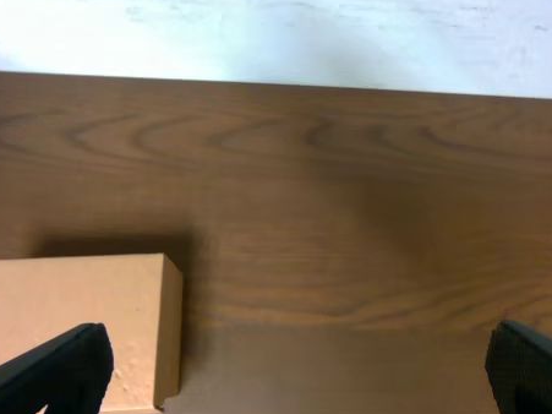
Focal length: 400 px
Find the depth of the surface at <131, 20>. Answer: In camera coordinates, the surface at <131, 20> has a depth of 50.7 cm.
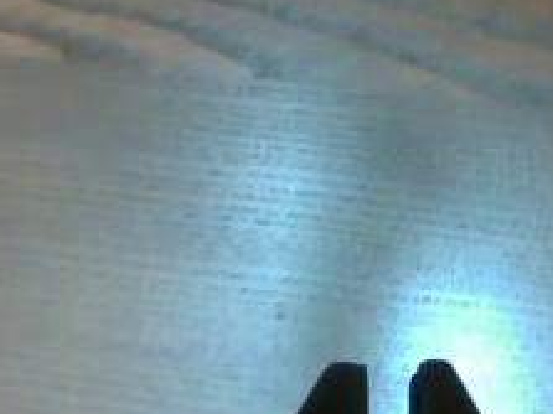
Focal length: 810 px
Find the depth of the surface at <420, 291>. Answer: In camera coordinates, the surface at <420, 291> has a depth of 28.2 cm.
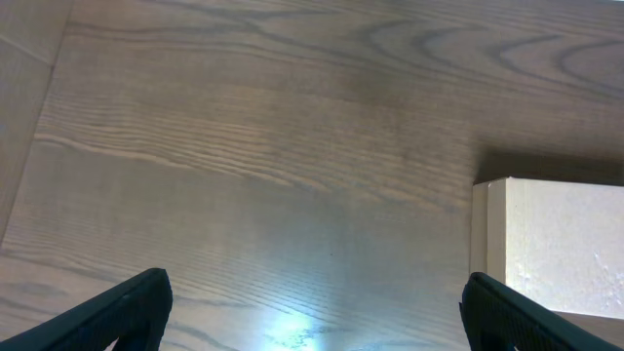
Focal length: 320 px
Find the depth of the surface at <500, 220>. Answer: In camera coordinates, the surface at <500, 220> has a depth of 35.1 cm.
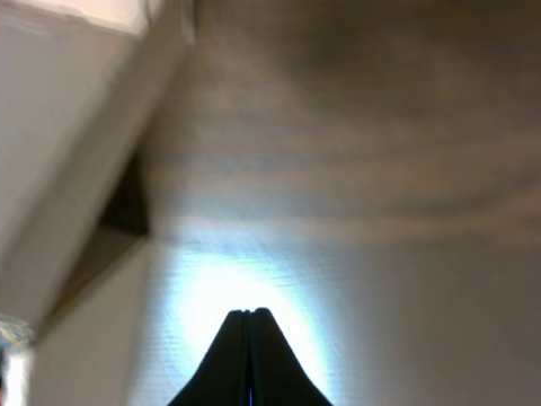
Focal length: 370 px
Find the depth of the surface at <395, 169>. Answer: In camera coordinates, the surface at <395, 169> has a depth of 18.4 cm.
